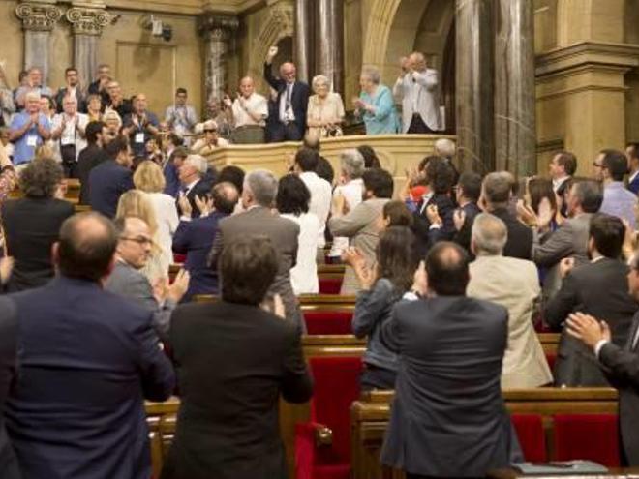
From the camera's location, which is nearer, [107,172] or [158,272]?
[158,272]

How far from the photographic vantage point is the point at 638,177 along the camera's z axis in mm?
9741

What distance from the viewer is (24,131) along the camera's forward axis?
13.0 meters

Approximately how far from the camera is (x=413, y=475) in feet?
13.8

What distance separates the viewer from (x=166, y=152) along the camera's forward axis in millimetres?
14498

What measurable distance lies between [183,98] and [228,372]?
14.5 meters

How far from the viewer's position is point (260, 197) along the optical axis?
21.4ft

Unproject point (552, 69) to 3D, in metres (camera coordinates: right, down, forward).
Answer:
(2.60, -1.90, 13.88)

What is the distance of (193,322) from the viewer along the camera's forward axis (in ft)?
12.6

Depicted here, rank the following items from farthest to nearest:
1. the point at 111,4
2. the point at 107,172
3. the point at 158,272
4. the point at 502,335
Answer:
the point at 111,4, the point at 107,172, the point at 158,272, the point at 502,335

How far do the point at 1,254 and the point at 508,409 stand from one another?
3157 mm

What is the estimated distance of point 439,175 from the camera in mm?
8083

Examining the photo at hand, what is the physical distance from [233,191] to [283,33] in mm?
12685

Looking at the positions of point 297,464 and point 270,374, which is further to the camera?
point 297,464

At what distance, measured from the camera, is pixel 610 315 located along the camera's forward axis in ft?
17.4

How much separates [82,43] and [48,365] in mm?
16595

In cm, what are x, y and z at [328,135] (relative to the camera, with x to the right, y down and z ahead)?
(10, -113, 1358)

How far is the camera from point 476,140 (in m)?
13.1

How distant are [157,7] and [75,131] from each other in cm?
779

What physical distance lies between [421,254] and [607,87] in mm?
7060

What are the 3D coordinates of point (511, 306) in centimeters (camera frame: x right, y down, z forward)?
(81, 28, 527)

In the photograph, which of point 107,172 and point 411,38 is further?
point 411,38

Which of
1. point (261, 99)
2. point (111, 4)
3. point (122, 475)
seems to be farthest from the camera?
point (111, 4)
